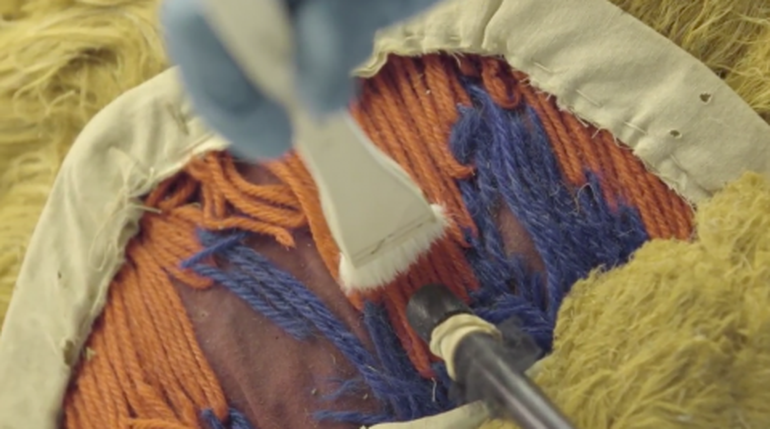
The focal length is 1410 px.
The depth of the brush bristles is 572 mm.
